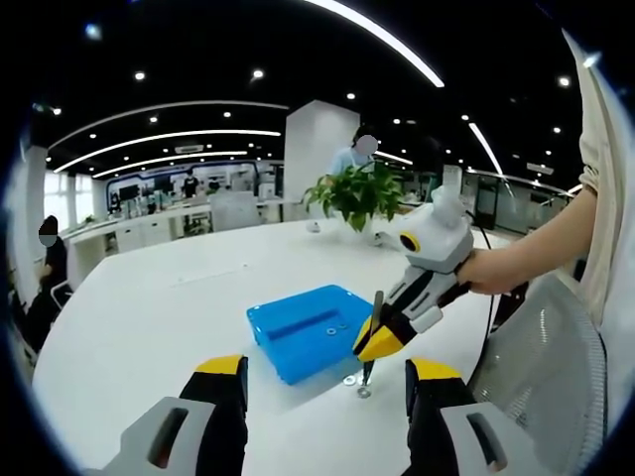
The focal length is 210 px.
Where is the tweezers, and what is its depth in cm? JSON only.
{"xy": [377, 308], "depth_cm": 21.4}
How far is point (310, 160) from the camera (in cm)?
288.7
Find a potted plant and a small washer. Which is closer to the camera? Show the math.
Potted plant: pixel (357, 194), depth ≈ 69.8 cm
Small washer: pixel (364, 392), depth ≈ 21.4 cm
Depths: 21.4 < 69.8
Answer: small washer
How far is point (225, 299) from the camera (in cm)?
40.2
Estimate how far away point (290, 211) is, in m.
3.374
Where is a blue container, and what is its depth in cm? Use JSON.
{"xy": [298, 343], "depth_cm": 29.4}
